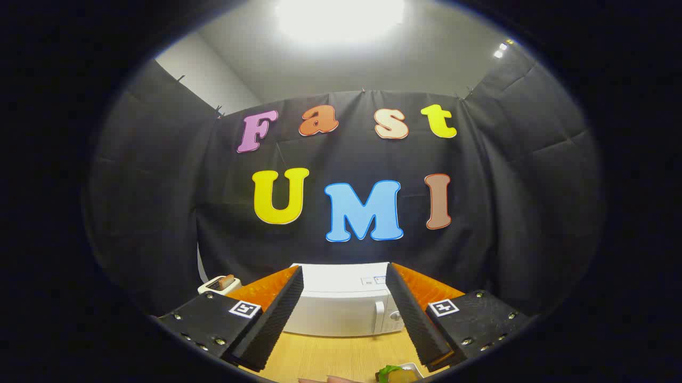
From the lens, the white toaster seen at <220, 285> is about 44.4 cm away.
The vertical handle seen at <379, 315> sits 36.6 cm from the camera.
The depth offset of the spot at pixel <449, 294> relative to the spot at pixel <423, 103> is -76.0 cm.
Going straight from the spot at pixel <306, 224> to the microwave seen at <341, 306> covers 45.9 cm.
